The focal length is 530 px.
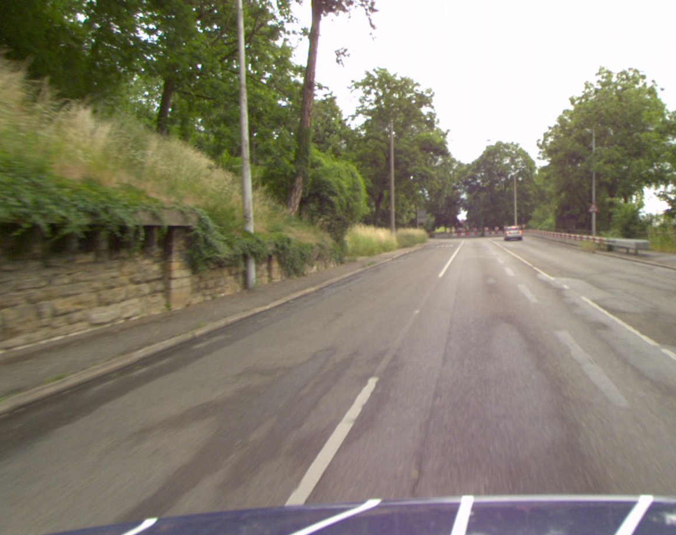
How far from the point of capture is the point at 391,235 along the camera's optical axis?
116 ft

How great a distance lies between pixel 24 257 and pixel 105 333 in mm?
2058

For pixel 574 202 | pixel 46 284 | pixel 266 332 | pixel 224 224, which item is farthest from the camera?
pixel 574 202

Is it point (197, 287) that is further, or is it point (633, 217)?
point (633, 217)

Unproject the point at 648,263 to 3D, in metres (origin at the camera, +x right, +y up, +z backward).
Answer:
(12.17, 0.09, -18.55)

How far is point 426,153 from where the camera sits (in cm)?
5179

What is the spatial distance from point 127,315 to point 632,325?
27.4 ft

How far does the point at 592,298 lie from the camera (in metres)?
10.8

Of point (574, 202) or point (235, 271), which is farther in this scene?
point (574, 202)

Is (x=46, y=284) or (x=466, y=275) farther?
(x=466, y=275)

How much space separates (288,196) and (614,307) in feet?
60.7

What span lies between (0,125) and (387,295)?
325 inches

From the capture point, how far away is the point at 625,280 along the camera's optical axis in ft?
46.3

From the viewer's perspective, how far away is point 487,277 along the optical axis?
16557 millimetres

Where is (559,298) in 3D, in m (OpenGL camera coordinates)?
(4.95, -0.72, -11.02)

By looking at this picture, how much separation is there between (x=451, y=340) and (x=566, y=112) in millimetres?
45819

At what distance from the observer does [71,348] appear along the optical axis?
8.75m

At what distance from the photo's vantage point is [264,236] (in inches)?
632

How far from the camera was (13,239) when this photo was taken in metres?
7.90

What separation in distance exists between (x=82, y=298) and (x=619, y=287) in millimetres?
11446

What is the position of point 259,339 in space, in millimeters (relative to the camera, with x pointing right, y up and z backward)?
(-1124, -1133, -9236)

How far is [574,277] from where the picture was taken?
15.6m

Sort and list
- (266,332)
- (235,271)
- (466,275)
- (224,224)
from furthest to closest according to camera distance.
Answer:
(466,275), (235,271), (224,224), (266,332)
